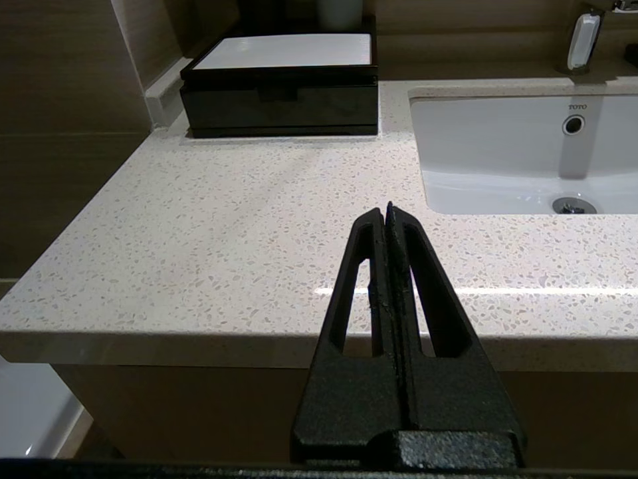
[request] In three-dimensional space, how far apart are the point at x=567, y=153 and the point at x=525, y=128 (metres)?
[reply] 0.081
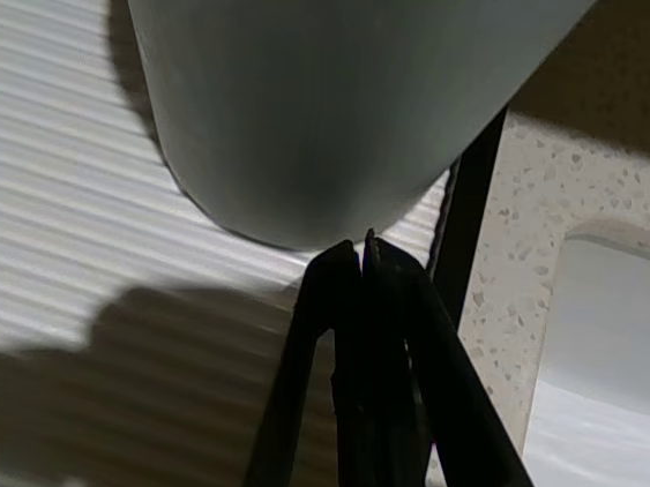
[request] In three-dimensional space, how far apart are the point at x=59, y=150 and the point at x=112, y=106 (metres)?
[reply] 0.014
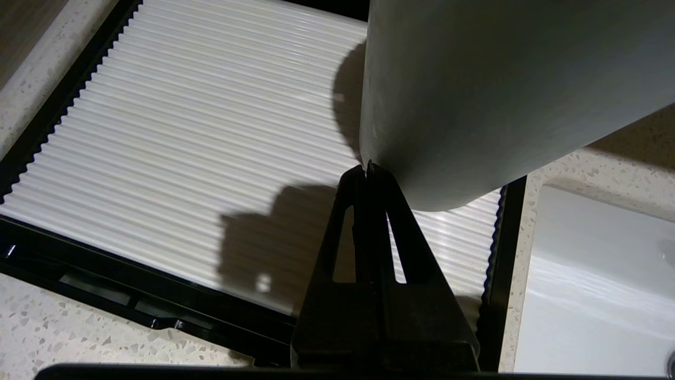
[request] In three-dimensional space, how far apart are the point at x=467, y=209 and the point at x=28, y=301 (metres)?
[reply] 0.241
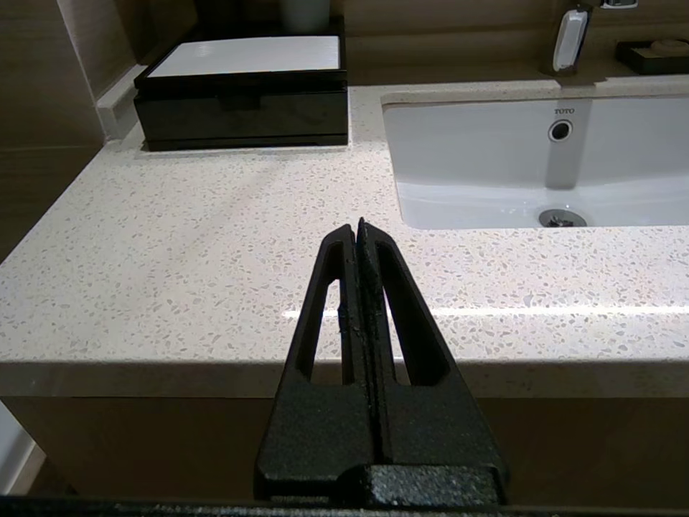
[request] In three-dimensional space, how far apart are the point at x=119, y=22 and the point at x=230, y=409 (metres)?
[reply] 0.491
